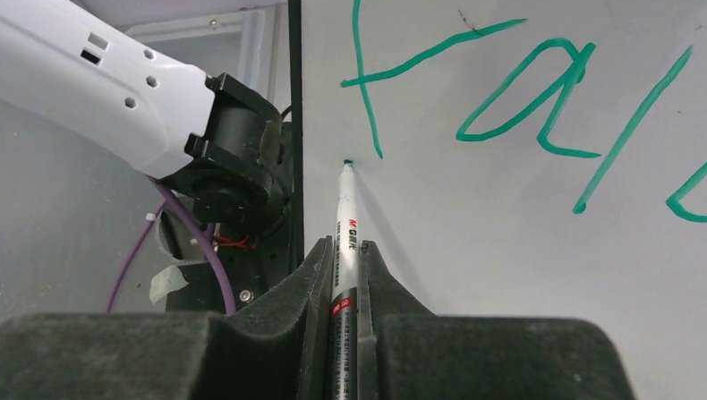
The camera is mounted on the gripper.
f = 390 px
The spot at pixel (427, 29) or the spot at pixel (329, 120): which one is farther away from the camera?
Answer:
the spot at pixel (329, 120)
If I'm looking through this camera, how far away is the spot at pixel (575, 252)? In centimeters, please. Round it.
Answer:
16 centimeters
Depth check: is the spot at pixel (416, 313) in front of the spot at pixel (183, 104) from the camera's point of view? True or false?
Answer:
true
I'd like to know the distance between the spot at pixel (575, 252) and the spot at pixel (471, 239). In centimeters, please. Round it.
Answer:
4 centimeters
